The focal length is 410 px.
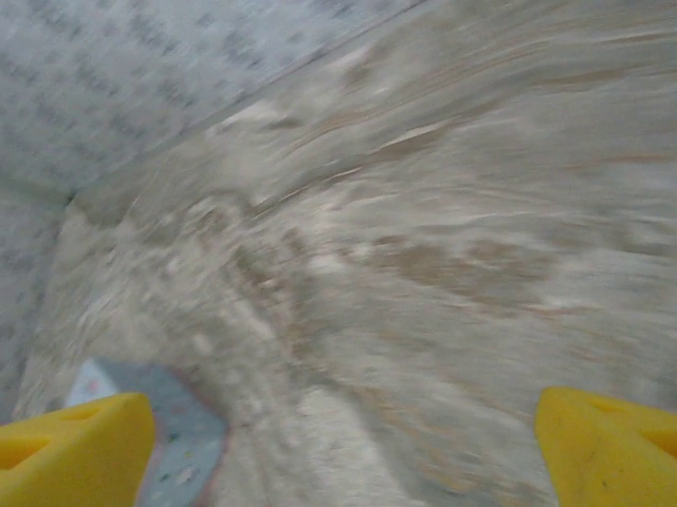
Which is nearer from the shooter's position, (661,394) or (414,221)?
(661,394)

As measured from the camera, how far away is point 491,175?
0.26 metres

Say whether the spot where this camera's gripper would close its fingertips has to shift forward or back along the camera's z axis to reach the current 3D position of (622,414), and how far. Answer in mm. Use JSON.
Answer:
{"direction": "back", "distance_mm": 19}

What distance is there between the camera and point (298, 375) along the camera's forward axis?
0.30 m

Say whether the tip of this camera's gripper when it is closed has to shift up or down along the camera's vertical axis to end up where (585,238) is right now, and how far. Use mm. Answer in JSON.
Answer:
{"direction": "up", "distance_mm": 43}

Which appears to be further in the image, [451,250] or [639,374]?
[451,250]

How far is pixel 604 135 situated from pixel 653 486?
0.21 meters

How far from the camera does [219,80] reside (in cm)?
44.1

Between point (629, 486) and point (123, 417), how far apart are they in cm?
9.3

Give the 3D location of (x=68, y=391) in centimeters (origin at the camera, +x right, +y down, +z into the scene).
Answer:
(-34.6, 17.6, 51.9)

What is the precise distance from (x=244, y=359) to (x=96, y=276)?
0.34m

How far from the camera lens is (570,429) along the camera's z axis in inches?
3.20

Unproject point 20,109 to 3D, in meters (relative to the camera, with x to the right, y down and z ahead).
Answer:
(-0.384, -0.172, 0.490)

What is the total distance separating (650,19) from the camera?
0.736 feet

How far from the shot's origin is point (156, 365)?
41.8 centimetres

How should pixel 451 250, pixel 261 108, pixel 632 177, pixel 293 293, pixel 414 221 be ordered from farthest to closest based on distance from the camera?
1. pixel 261 108
2. pixel 293 293
3. pixel 414 221
4. pixel 451 250
5. pixel 632 177

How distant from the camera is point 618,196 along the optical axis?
21.1 centimetres

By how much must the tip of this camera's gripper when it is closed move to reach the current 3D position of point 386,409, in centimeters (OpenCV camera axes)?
(2.8, 6.2, 16.3)

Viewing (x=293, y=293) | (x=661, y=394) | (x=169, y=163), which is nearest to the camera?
(x=661, y=394)

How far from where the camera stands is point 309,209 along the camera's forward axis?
346 millimetres

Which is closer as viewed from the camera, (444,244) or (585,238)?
(585,238)

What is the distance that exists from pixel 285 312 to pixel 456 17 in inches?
10.23

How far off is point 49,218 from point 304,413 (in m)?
0.67

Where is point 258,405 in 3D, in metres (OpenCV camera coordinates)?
(-0.064, 0.119, 0.321)

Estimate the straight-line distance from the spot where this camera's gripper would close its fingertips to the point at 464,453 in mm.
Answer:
163

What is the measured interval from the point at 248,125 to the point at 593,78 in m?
0.32

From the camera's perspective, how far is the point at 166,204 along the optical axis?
49.6 cm
